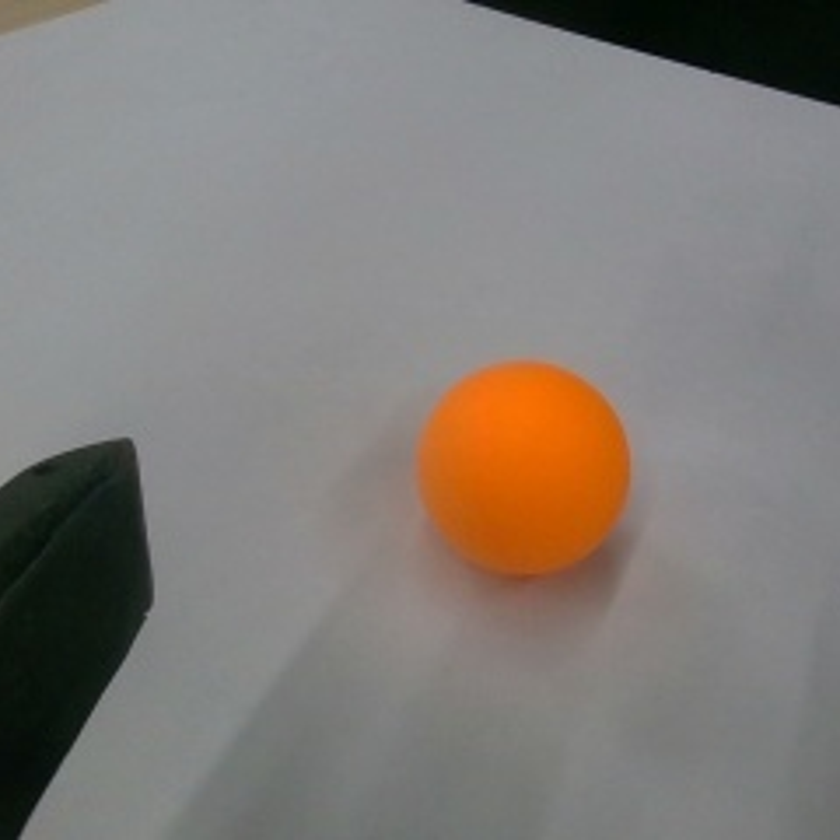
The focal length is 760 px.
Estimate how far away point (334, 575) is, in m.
0.15
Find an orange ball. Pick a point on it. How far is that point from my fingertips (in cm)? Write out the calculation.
Where the fingertips would meet: at (485, 470), depth: about 11.4 cm
Orange ball: at (526, 453), depth: about 12.8 cm
Forward = object depth - fingertip depth = 12.8 - 11.4 = 1.4 cm
Right of the fingertips: about 0.8 cm
Down from the fingertips: about -0.2 cm
Straight-line distance = sqrt(forward^2 + right^2 + down^2) = sqrt(1.4^2 + 0.8^2 + (-0.2)^2) = 1.6 cm
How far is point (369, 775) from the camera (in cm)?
12.5
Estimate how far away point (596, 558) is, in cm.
15.8
